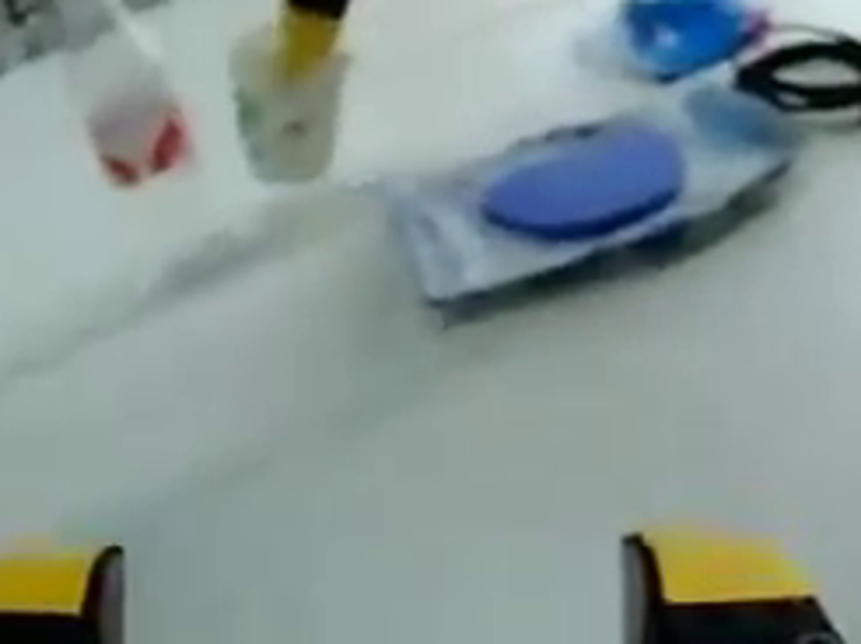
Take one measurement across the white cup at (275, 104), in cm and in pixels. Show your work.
Real size ≈ 5.6 cm
Endpoints: (235, 97), (339, 115)
Size in pixels = √((339 − 235)² + (115 − 97)²) = 106 px
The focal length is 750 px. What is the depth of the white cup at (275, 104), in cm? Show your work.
Depth = focal length × real size ÷ size in pixels = 750 × 5.6 ÷ 106 = 39.6 cm
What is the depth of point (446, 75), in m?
0.553
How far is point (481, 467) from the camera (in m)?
0.252
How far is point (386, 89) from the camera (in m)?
0.559
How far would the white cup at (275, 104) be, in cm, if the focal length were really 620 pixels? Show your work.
Depth = focal length × real size ÷ size in pixels = 620 × 5.6 ÷ 106 = 32.8 cm
